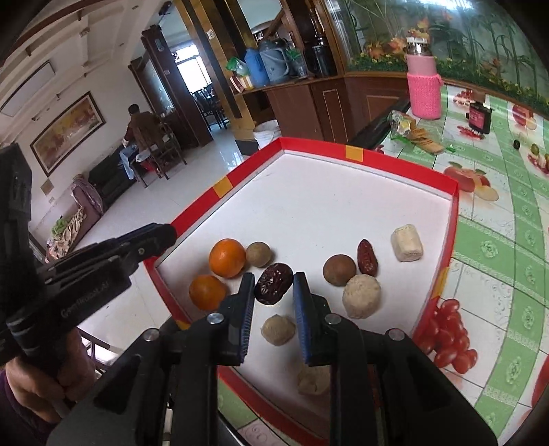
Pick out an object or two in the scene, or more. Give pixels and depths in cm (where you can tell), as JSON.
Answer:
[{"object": "dark red date", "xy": [273, 283], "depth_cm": 11.0}, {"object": "red-rimmed white tray", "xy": [395, 161], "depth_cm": 20.3}, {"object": "green fruit-print tablecloth", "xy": [498, 240]}, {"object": "beige block", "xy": [407, 243], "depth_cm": 13.8}, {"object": "pink-sleeved bottle", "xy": [424, 86], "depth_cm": 26.8}, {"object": "small dark box", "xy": [480, 118]}]

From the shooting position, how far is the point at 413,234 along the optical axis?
0.455 feet

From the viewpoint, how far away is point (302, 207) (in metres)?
0.227

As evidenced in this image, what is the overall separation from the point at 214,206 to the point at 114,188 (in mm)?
4308

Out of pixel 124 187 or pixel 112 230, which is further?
pixel 124 187

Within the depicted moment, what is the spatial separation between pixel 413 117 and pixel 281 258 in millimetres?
434

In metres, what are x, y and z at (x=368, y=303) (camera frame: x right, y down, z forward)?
(0.062, 0.050, 0.121)

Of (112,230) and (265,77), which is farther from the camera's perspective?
(112,230)

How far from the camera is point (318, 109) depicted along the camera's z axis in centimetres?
125.8

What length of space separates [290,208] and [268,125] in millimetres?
1832

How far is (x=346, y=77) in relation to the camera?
1.047 m

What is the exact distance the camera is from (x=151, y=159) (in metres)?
2.645

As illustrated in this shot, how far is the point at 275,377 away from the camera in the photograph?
0.396 feet

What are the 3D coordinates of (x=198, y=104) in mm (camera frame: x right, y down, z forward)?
(-1428, -2373, 3450)

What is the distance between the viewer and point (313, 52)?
3.329 feet

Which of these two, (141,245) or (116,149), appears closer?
(141,245)

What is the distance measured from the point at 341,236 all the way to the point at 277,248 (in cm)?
6.1

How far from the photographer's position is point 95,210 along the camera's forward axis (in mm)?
2905
